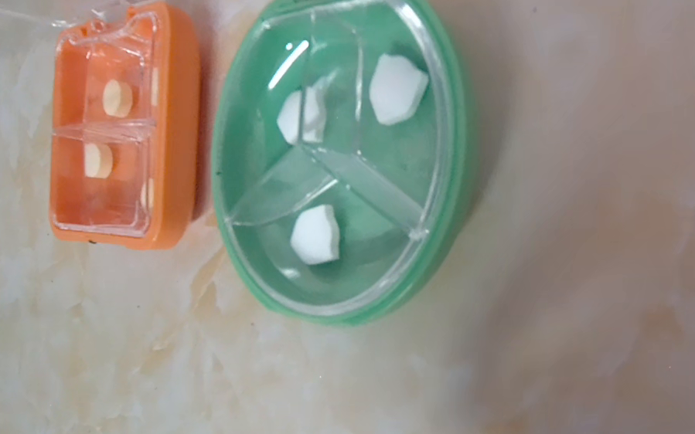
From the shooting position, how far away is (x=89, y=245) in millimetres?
235

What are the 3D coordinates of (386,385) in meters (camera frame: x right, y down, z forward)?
(0.011, 0.041, 0.132)

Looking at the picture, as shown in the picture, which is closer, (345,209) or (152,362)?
(345,209)

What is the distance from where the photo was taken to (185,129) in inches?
6.97

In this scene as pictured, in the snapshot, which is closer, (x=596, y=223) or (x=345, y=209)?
(x=596, y=223)

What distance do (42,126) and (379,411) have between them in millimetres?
207

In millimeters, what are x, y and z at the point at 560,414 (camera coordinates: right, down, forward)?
(45, 39, 101)

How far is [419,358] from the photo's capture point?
12.6 cm

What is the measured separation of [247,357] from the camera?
0.168m

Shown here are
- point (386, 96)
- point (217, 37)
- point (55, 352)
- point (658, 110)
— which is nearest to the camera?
point (658, 110)

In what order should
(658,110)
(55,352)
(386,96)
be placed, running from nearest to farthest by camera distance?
(658,110) < (386,96) < (55,352)

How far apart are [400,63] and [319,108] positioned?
2.7 centimetres

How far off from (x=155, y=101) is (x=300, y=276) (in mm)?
75

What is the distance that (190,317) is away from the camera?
0.618 ft

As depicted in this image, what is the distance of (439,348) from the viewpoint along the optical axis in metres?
0.122

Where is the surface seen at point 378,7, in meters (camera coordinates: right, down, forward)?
(0.008, -0.044, 0.122)

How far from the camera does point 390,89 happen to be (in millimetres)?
120

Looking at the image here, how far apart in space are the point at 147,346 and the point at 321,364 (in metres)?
0.085

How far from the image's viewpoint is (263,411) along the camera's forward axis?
0.530 feet

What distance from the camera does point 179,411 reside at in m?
0.189

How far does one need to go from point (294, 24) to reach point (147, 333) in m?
0.121

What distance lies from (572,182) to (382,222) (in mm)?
45

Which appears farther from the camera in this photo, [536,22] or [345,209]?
[345,209]
